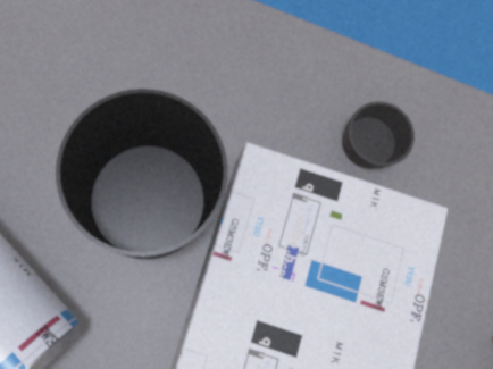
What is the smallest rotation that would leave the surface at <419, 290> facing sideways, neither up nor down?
90 degrees
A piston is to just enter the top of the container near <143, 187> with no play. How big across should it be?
7.0 centimeters
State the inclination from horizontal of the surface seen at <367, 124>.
1 degree
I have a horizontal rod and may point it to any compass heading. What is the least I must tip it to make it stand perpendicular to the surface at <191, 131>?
2 degrees
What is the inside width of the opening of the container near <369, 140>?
3.6 centimeters
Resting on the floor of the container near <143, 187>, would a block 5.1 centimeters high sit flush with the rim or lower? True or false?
True
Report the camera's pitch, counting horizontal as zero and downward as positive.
76 degrees
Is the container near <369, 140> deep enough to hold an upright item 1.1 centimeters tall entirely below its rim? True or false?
True
